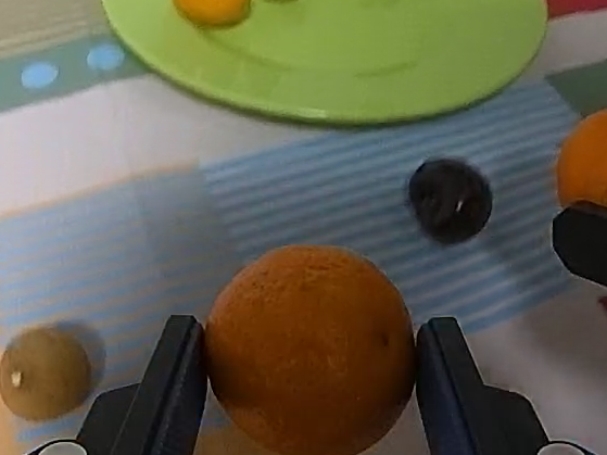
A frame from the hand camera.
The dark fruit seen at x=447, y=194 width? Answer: Approx. 2.7 centimetres
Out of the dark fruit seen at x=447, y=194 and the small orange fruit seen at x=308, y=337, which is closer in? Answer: The small orange fruit
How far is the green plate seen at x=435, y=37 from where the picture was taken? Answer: Approx. 30.1 centimetres
